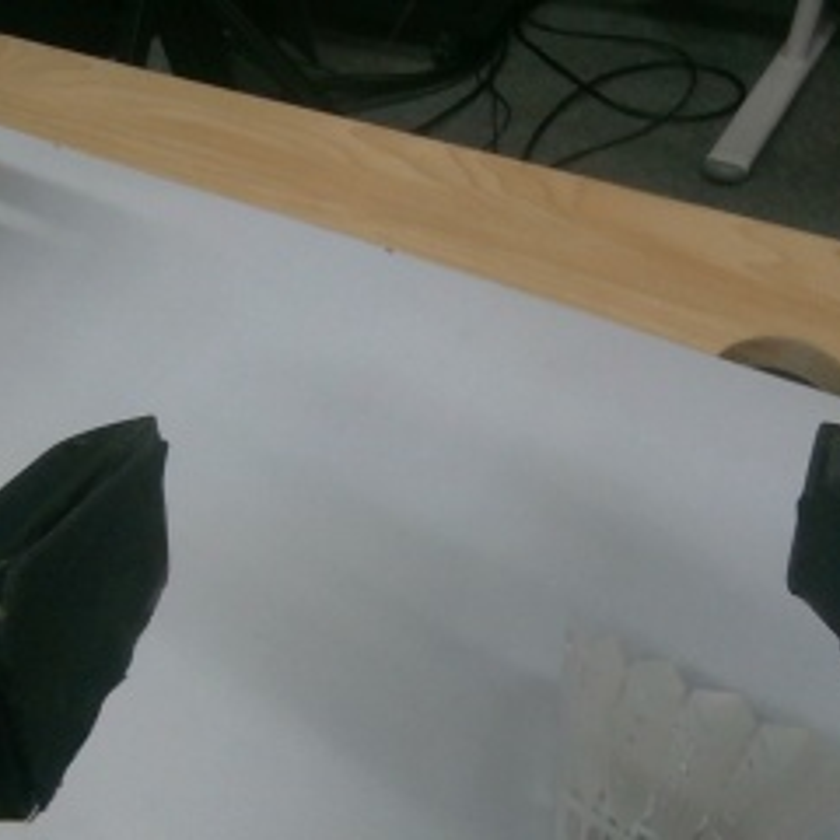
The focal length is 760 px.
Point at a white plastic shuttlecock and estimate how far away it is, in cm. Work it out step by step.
Pixel: (656, 792)
Edges: (565, 738), (817, 738)
Apparent size = 817 - 565 = 252 px
True size ≈ 6.0 cm
Depth = focal length · true size / apparent size = 760 · 6.0 / 252 = 18.1 cm
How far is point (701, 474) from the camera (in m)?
0.23
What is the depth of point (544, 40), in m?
1.58
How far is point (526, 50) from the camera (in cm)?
156.3
